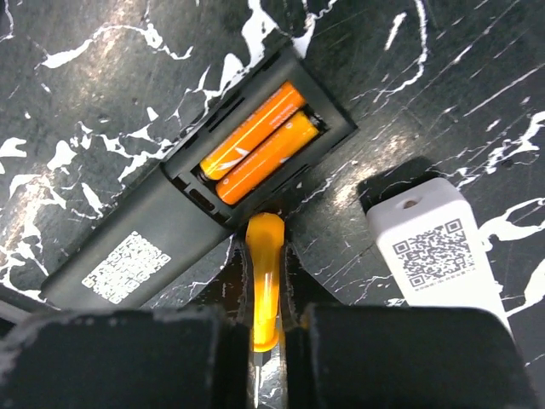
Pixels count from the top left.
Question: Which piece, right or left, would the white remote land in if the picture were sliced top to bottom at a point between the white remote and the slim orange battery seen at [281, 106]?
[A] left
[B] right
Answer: B

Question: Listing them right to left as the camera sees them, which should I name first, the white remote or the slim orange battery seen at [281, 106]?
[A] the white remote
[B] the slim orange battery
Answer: A

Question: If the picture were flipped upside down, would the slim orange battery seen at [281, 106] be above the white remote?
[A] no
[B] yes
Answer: A

